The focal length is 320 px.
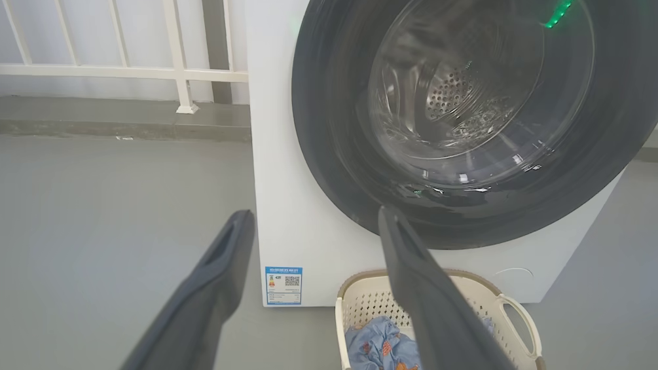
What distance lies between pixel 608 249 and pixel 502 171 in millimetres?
661

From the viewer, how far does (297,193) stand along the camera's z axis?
19.06 inches

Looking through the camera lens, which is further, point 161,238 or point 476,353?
point 161,238

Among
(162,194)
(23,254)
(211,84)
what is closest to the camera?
(23,254)

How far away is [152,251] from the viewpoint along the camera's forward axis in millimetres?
738

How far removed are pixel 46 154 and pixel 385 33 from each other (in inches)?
44.60

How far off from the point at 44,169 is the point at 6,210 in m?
0.185

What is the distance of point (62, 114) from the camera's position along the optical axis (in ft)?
3.343

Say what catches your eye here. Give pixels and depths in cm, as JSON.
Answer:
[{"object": "white railing", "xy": [71, 69], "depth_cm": 97.7}, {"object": "low grey ledge", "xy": [71, 118], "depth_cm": 101.5}]

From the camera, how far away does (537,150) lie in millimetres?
481

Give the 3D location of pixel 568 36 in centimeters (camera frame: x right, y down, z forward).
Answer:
(30.7, -19.0, 39.8)

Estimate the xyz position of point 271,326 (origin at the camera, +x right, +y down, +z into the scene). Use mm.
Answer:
(-108, 262, 620)

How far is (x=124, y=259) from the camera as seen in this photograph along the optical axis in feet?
2.334

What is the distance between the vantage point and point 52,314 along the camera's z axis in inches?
23.00

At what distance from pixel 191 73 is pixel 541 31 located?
970 mm

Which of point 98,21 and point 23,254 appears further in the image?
point 98,21

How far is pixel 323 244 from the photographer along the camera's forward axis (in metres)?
0.546

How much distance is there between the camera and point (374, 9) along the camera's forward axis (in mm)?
334
